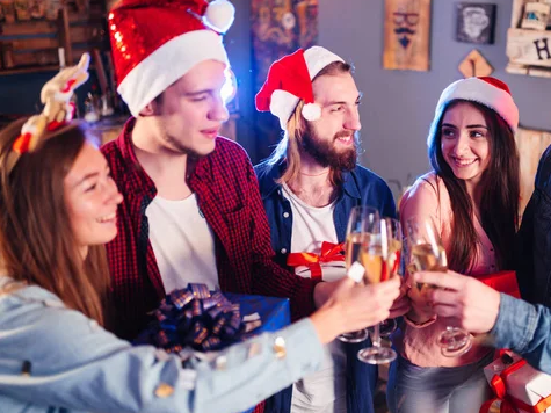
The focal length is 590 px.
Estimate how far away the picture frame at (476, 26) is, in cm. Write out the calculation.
Opposite edges: (475, 2), (476, 44)
Actual size ≈ 28.6 cm
Apparent size = √((476 - 475)² + (44 - 2)²) = 42 px
Depth = focal length × actual size / apparent size = 590 × 28.6 / 42 = 401.8 cm
